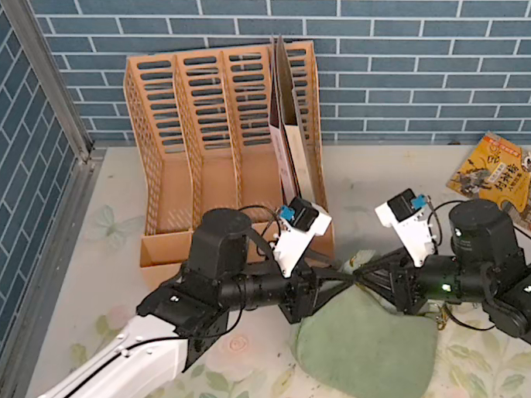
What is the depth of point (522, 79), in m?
1.137
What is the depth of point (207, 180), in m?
1.170
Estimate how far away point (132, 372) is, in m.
0.522
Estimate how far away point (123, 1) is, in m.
1.007
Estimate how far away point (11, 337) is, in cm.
99.9
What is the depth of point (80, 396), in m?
0.482
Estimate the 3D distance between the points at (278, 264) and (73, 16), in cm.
65.6
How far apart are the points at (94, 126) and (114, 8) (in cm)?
31.6
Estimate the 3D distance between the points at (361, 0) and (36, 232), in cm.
75.3
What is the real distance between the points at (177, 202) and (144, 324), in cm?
57.8
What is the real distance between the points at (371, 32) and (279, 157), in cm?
33.3
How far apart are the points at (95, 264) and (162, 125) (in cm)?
29.3
